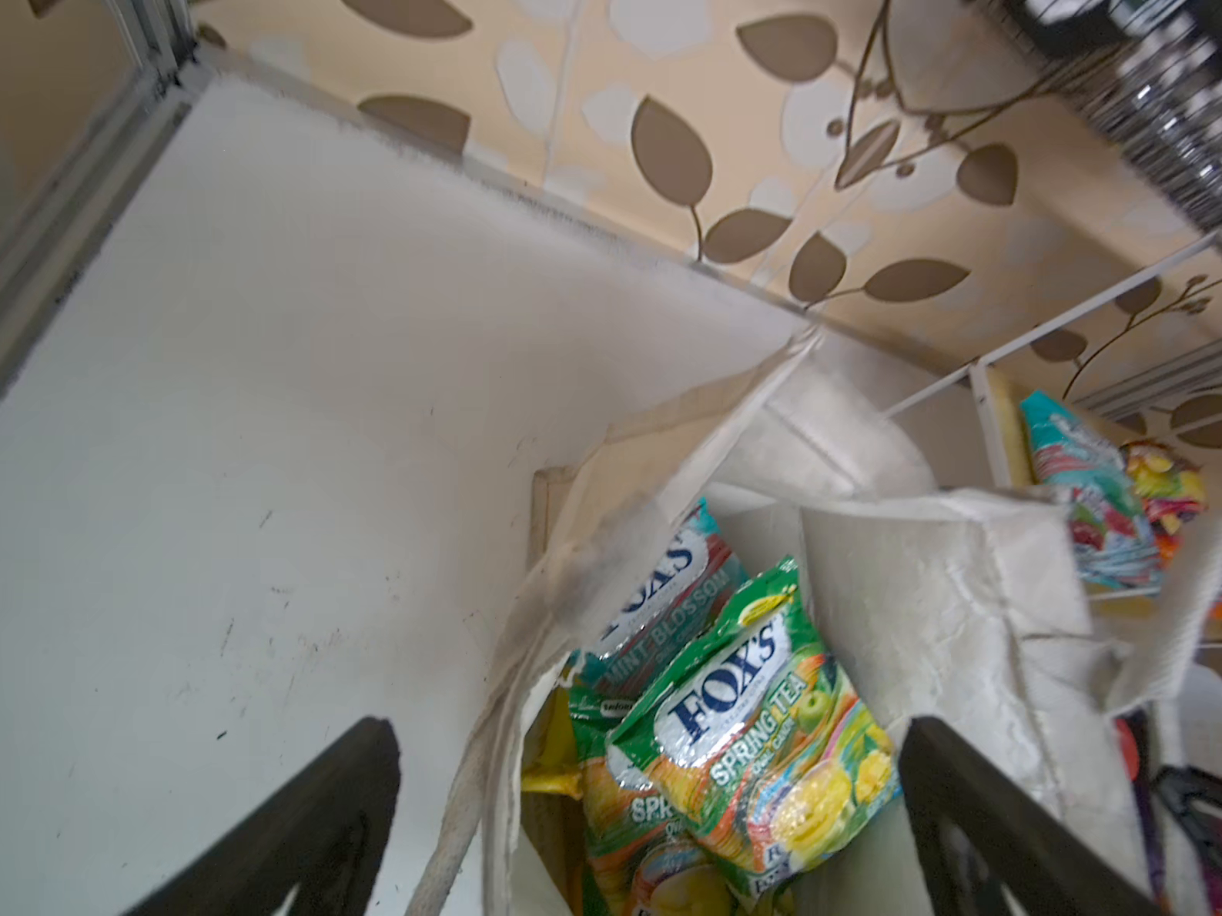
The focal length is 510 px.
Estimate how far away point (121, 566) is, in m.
0.297
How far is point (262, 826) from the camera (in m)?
0.067
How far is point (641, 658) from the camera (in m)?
0.313
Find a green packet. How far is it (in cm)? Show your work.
Position in the image: (750, 734)
Opposite edges: (688, 646), (860, 829)
Apparent span = sqrt((860 - 688)**2 + (829 - 646)**2) = 251 px
Physical span ~ 12.8 cm
Depth = focal length * physical span / apparent span = 510 * 12.8 / 251 = 26.0 cm
